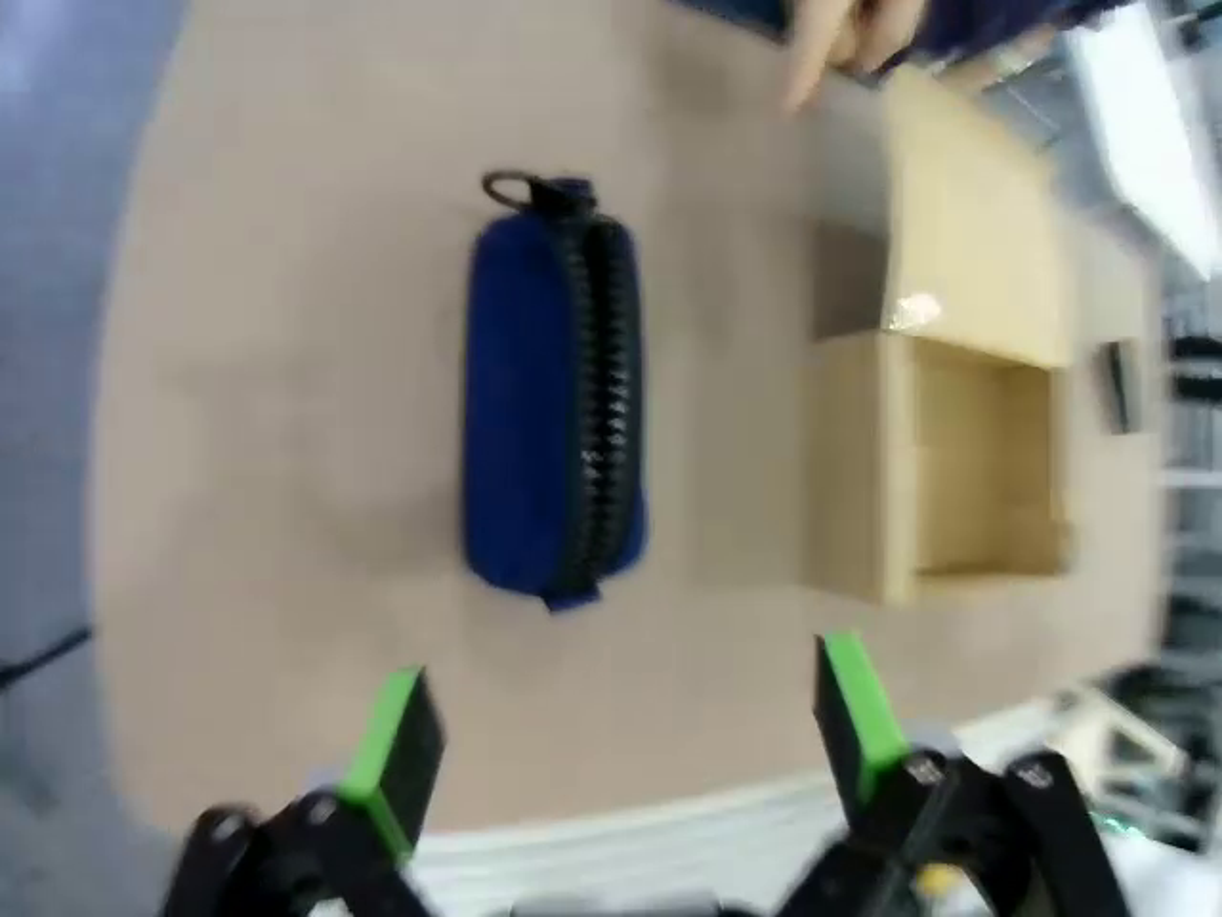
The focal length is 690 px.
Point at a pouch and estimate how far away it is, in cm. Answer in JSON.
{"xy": [550, 409], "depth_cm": 32.9}
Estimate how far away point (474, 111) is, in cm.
39.0
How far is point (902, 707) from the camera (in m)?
0.556
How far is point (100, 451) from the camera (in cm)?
30.5
